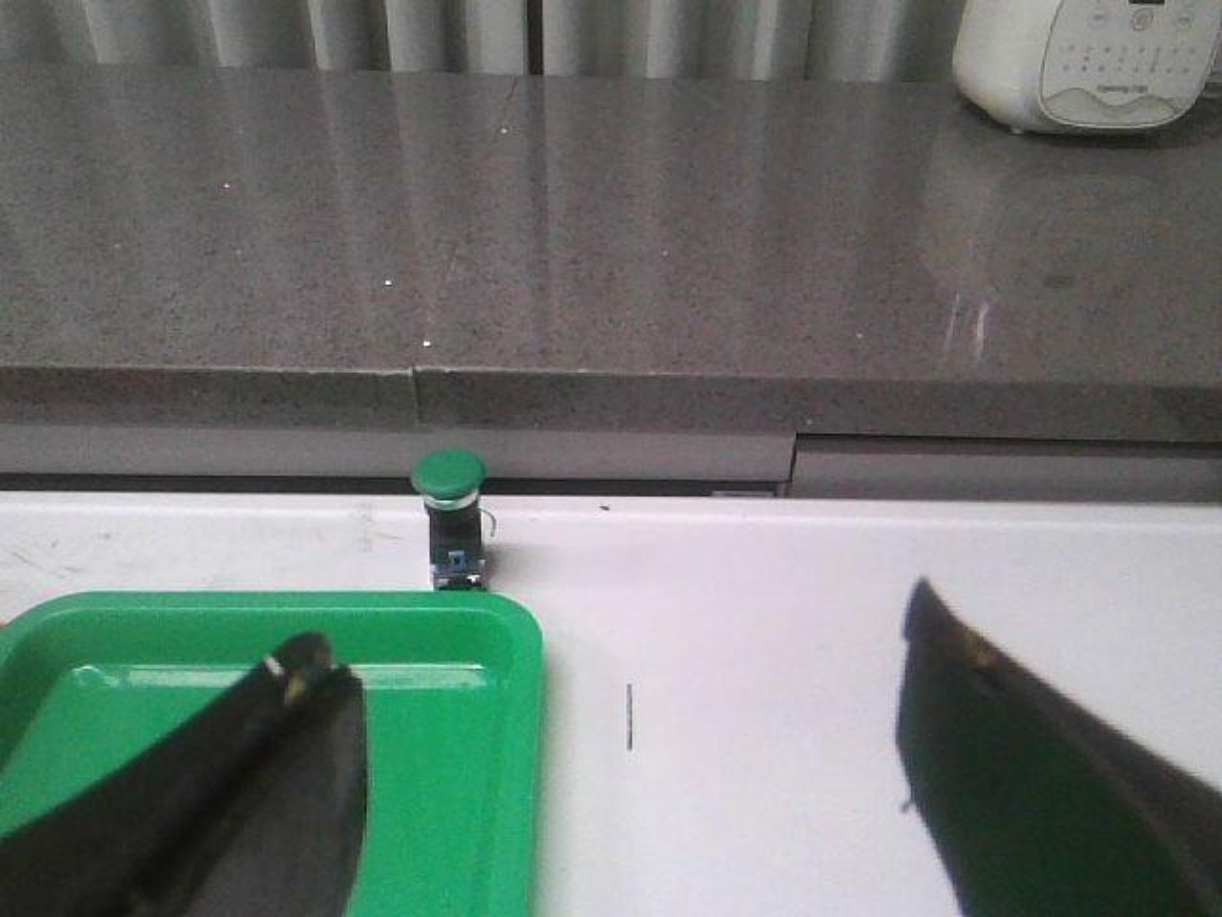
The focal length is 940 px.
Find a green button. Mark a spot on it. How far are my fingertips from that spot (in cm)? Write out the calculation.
Where the fingertips would meet: pixel (629, 694), depth: about 11.7 cm
Green button: pixel (447, 472), depth: about 49.1 cm
Forward = object depth - fingertip depth = 49.1 - 11.7 = 37.4 cm
Right of the fingertips: about -8.5 cm
Down from the fingertips: about -1.3 cm
Distance = sqrt(forward^2 + right^2 + down^2) = sqrt(37.4^2 + (-8.5)^2 + (-1.3)^2) = 38.4 cm
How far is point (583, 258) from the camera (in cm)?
66.6
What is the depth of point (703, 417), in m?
0.553
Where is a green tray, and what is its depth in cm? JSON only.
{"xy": [104, 669], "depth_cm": 47.1}
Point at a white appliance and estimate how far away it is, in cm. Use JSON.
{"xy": [1045, 65], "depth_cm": 83.0}
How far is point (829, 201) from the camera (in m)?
0.763
